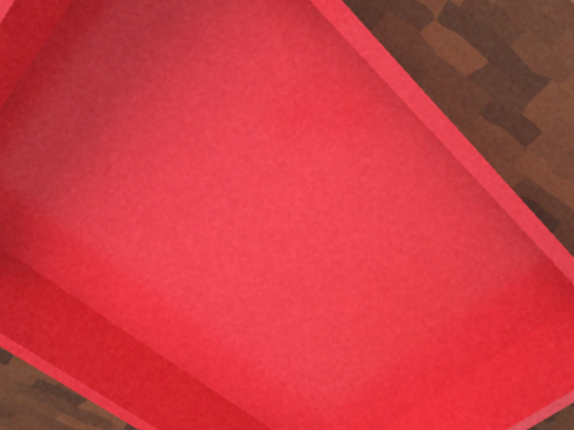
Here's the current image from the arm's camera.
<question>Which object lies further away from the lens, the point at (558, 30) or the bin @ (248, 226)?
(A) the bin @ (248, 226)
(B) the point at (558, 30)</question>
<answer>A</answer>
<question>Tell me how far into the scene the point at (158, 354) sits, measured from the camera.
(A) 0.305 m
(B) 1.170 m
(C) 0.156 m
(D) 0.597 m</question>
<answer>A</answer>
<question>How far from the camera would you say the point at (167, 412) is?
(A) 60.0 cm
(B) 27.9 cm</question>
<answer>B</answer>
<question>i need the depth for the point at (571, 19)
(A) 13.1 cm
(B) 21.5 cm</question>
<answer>B</answer>
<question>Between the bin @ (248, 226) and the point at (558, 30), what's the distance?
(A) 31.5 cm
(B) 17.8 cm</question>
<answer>B</answer>
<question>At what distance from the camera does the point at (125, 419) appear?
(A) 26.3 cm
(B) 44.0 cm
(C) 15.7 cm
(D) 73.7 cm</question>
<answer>A</answer>
